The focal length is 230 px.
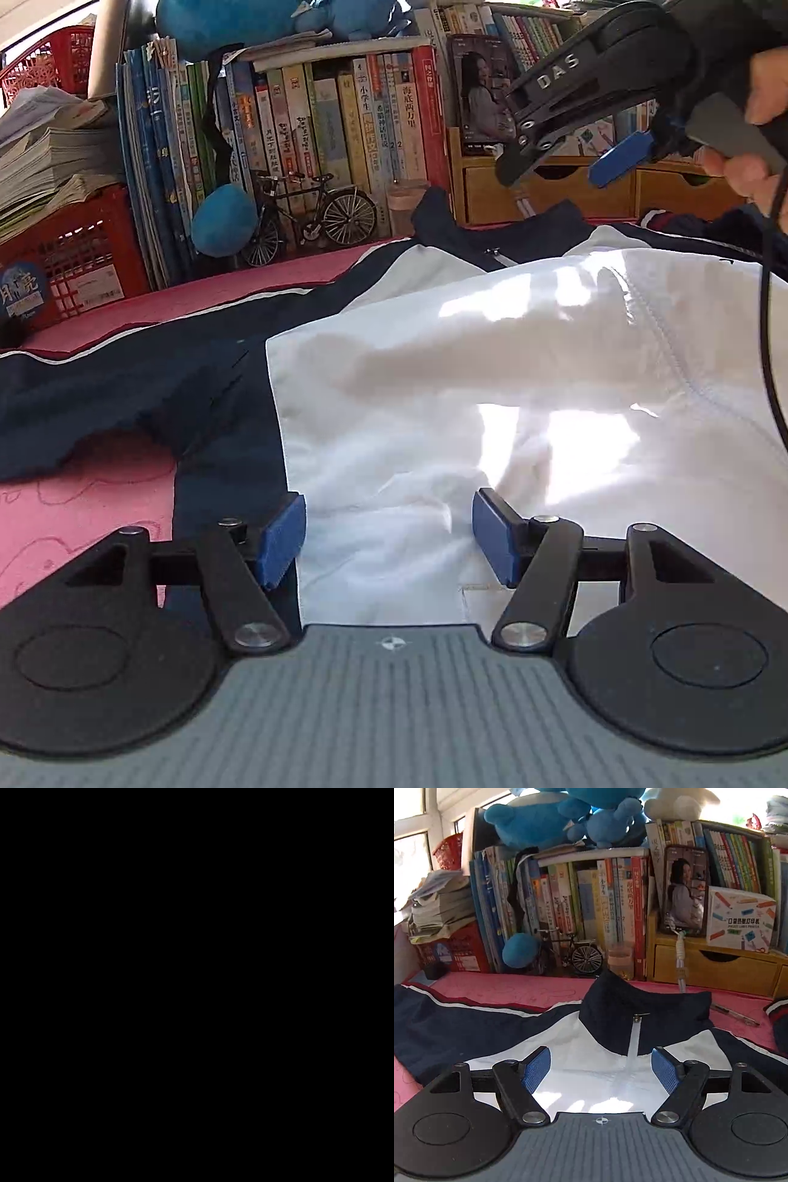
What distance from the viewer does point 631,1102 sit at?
20.8cm

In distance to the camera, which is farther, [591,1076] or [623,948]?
[623,948]

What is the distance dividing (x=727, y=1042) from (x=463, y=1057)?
358 mm

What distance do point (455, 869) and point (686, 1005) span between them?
1.777 feet

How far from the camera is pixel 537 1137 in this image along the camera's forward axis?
4.6cm

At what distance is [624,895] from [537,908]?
17.1 cm

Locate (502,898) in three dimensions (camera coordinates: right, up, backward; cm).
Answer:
(-17.7, 17.3, -40.7)

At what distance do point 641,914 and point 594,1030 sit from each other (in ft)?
0.64

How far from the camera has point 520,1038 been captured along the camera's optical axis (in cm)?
30.6

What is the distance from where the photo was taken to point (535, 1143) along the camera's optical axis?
44mm

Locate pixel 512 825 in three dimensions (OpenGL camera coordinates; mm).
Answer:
(-146, 291, -319)

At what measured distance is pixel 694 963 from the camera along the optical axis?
1.149 ft

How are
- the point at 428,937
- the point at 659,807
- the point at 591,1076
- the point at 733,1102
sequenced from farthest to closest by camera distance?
1. the point at 428,937
2. the point at 659,807
3. the point at 591,1076
4. the point at 733,1102

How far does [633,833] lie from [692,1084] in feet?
1.31

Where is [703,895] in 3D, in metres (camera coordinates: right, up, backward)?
(0.183, 0.152, -0.324)

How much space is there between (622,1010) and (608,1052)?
0.279ft

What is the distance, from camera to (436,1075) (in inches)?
9.71

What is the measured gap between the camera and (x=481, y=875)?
0.38 metres

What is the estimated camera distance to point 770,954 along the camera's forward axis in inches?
11.54

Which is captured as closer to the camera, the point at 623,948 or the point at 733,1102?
the point at 733,1102

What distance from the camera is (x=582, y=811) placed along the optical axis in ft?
1.04

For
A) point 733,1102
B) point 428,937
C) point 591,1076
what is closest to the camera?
point 733,1102
